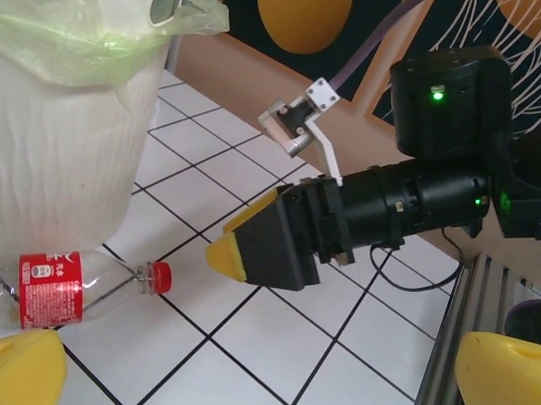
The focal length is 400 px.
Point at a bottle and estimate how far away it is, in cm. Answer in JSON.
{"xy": [50, 288], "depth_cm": 31.6}
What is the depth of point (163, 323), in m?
0.385
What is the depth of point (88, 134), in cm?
30.6
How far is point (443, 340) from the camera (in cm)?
48.4
